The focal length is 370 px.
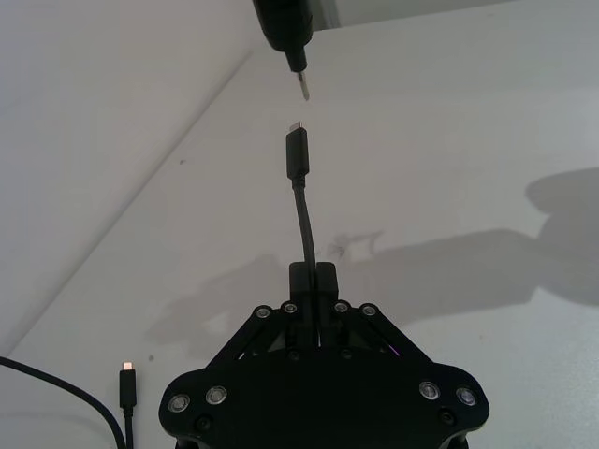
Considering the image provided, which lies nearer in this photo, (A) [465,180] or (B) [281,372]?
(B) [281,372]

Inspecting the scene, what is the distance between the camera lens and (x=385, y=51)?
55.2cm

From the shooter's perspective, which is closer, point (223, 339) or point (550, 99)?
point (223, 339)

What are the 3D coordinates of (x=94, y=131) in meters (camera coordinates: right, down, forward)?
(-0.255, -0.119, 0.458)

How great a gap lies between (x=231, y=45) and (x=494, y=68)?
43.7 centimetres

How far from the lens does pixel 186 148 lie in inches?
21.08

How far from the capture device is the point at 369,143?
1.366ft

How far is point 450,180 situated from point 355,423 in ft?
0.975

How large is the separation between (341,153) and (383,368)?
1.095ft

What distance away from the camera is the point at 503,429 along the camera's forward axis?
21.6 centimetres

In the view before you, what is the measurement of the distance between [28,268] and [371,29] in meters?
0.604

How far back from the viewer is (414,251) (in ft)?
1.009

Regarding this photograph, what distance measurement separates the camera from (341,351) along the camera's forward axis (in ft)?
0.378

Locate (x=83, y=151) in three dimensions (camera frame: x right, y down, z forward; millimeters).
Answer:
(-263, -92, 447)

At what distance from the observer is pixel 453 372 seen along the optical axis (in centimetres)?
10.9

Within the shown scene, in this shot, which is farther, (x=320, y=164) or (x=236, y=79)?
(x=236, y=79)

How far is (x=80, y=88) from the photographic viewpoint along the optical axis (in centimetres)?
43.2

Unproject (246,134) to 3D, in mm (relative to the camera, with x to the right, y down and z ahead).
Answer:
(-72, -127, 507)

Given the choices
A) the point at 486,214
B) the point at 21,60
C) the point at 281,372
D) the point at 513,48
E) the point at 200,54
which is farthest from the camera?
the point at 200,54

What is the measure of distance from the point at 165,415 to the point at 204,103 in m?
0.579

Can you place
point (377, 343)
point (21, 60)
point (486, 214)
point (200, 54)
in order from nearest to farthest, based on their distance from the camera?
point (377, 343) < point (486, 214) < point (21, 60) < point (200, 54)

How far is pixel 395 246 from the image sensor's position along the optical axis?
316 millimetres

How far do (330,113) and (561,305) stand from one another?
336mm
